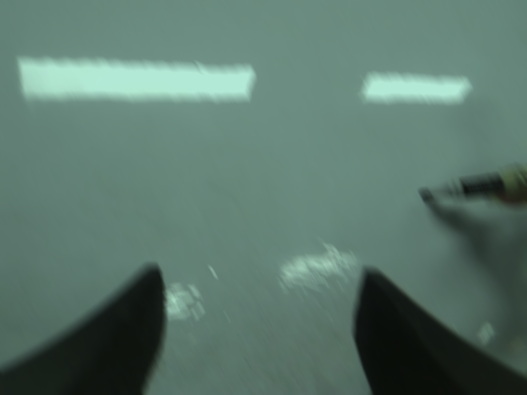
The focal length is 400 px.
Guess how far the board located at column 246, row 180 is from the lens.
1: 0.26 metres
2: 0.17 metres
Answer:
1
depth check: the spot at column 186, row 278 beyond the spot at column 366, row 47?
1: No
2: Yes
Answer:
1
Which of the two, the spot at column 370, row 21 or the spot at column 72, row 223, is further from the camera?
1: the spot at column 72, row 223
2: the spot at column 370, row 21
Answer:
2
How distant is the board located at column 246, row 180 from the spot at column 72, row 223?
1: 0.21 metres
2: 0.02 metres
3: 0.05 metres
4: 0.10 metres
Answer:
4
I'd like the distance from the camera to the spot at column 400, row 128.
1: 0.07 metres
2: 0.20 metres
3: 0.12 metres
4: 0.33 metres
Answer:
4
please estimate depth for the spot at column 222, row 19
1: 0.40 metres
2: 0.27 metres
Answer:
2
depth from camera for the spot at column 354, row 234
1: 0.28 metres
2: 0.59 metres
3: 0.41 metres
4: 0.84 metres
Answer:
1
